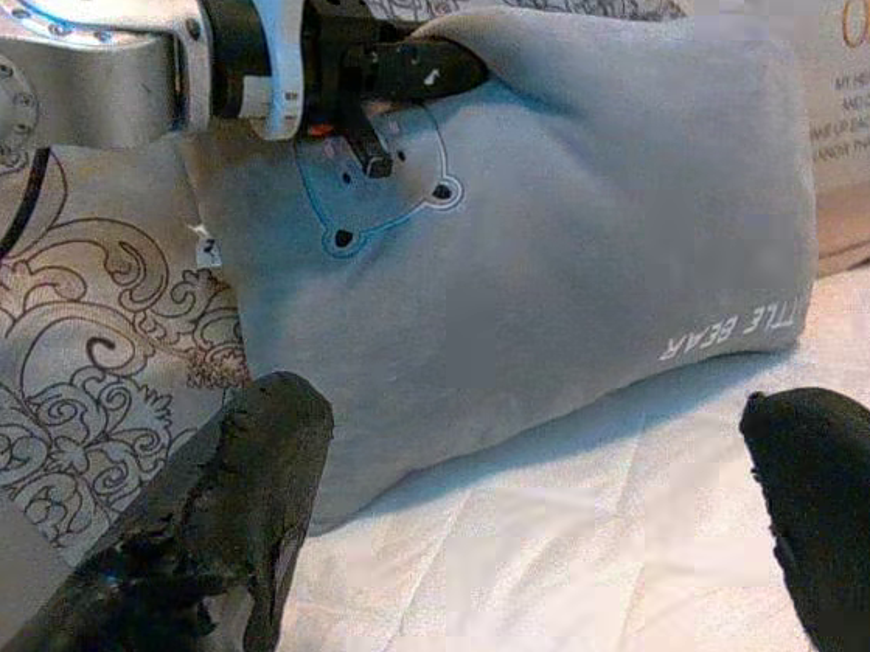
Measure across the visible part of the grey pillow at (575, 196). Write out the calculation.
Real size ~ 36.9 cm
Opposite edges: (242, 330), (801, 107)
Apparent size = sqrt((801 - 242)**2 + (330 - 107)**2) = 602 px
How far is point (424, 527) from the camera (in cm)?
35.1
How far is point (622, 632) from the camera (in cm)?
28.7
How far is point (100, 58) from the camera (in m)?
0.22
